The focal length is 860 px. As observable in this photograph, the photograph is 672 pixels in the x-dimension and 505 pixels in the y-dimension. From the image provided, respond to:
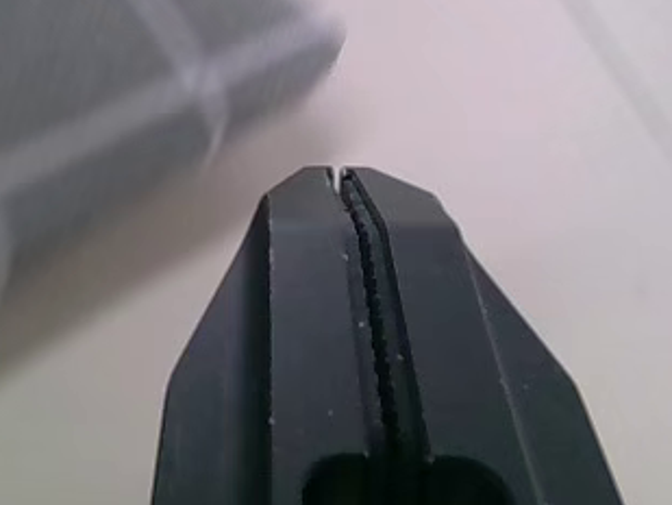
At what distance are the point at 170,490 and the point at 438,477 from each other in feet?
0.059

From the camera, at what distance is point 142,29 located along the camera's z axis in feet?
0.375

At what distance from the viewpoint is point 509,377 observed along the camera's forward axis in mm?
69

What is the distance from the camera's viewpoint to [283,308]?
0.069 m

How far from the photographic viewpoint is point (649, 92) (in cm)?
23.2

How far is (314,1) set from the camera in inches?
6.21

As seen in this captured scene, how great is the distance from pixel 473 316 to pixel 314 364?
14 mm

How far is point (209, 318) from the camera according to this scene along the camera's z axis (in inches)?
2.85

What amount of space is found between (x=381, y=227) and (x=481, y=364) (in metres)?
0.017

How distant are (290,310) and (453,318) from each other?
13 millimetres

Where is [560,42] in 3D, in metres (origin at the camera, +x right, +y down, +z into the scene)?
(0.056, -0.053, 0.218)

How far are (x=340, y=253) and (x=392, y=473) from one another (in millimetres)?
20

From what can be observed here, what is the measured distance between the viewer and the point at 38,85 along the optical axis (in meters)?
0.103

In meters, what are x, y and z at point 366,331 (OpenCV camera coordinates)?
(0.002, 0.006, 0.069)

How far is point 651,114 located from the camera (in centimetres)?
22.7

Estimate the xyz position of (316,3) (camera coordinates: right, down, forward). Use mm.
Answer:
(-4, -47, 158)

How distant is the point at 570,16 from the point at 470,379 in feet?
0.607

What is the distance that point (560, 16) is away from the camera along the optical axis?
0.737ft
